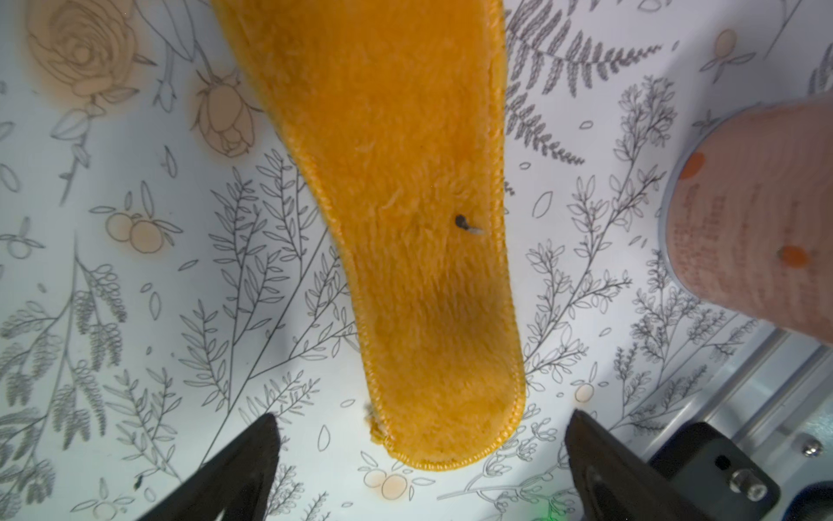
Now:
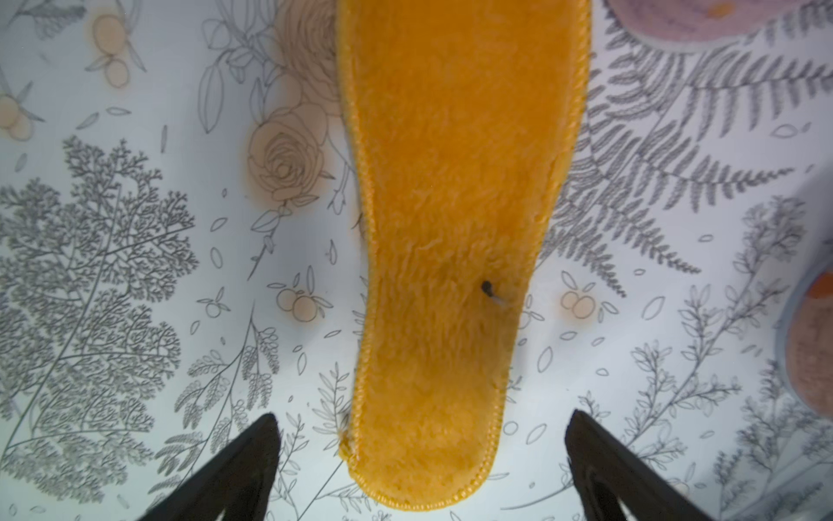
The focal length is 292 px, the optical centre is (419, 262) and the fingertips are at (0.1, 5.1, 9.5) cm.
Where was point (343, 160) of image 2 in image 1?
[165, 42]
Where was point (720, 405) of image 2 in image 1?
[614, 300]
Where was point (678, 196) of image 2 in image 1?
[555, 78]
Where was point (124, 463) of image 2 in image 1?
out of view
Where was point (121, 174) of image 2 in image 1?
out of view
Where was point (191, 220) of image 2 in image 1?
out of view
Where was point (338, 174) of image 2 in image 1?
[159, 59]
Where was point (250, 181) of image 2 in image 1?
[37, 70]
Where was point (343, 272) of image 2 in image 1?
[188, 186]
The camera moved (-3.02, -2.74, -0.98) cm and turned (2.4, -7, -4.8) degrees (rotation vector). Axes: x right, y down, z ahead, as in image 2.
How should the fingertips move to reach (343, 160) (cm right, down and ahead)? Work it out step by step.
Same point in image 1: (165, 42)
Lens distortion: small
Without the rotation = (165, 42) rotated by (-2.4, 7, 4.8) degrees = (244, 61)
Shift in x = 244 - 343 = -99 px
Pixels from centre = 244 - 419 = -175 px
Depth = (focal length * move right - pixels from centre * move ahead) / shift = (292 * (-3.02) - (-175) * (-0.98)) / (-99) = (-881.84 - 171.5) / (-99) = -1053.34 / (-99) = 10.6 cm
Right of the camera ≈ -2.8 cm
Down from the camera ≈ -3.5 cm
Offset = (right, down, depth) - fingertips = (-2.8, -3.5, 10.6) - (0.1, 5.1, 9.5) = (-2.9, -8.6, 1.1) cm
Between the fingers? no
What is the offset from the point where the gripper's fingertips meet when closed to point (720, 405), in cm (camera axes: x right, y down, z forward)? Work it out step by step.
Same point in image 1: (614, 300)
Lens distortion: small, but non-square pixels can throw off triangulation
Depth by eye ≈ 11.8 cm
Right of the camera ≈ 12.2 cm
Down from the camera ≈ 5.4 cm
Offset = (right, down, depth) - fingertips = (12.2, 5.4, 11.8) - (0.1, 5.1, 9.5) = (12.1, 0.3, 2.3) cm
Between the fingers? no
